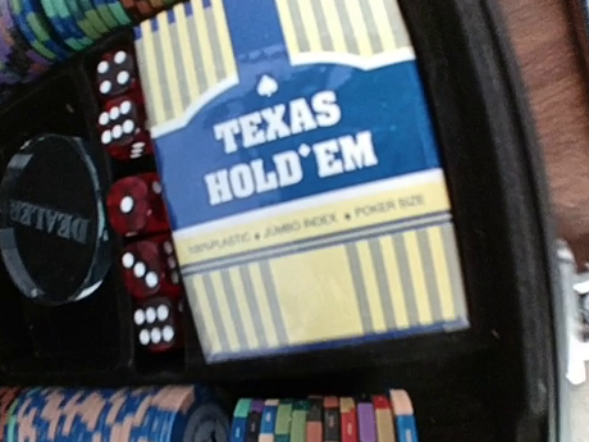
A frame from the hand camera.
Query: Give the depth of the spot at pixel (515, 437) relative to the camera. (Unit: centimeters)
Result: Depth: 7.5 centimeters.
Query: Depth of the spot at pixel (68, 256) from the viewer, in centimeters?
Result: 13.3 centimeters from the camera.
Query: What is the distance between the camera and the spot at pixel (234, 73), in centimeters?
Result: Around 9.5 centimeters.
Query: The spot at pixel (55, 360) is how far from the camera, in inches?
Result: Roughly 5.4 inches.
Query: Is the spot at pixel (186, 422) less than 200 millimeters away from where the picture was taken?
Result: Yes
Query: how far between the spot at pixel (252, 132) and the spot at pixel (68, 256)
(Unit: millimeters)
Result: About 84 millimeters, straight-line.
